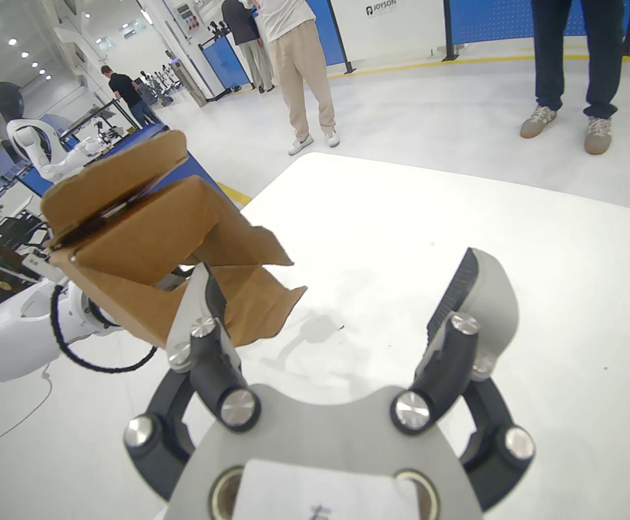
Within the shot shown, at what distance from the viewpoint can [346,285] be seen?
40.9 cm

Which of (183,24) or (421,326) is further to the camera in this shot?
(183,24)

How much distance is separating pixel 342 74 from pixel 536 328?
12.735 feet

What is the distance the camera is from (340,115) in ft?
7.814

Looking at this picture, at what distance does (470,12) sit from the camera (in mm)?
2032

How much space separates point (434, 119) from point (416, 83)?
2.732 ft

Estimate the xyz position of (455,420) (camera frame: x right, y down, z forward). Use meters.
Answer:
(0.149, 0.197, 0.252)

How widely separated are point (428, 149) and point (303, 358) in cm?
162.8

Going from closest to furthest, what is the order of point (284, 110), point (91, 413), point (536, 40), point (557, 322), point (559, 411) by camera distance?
point (559, 411) < point (557, 322) < point (536, 40) < point (91, 413) < point (284, 110)

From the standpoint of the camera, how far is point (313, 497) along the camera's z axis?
44 mm

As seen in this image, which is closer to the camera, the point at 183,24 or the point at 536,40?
the point at 536,40

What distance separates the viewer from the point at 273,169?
2142 millimetres

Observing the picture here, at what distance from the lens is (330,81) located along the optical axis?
3.180 meters

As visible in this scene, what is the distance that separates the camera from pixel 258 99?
12.900 feet

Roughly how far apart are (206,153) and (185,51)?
286.8 centimetres

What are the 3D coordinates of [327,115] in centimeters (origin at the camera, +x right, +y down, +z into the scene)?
(5.0, -102.6, 187.3)

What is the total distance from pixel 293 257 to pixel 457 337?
0.435 m

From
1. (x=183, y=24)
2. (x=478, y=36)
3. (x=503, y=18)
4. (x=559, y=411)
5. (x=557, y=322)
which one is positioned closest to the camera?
(x=559, y=411)

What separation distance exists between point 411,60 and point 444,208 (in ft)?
10.540

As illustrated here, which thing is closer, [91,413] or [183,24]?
[91,413]

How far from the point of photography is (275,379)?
13.69 inches

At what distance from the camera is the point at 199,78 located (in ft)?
15.014

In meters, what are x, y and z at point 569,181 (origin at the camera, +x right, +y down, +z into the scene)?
(1.158, -0.292, 1.048)
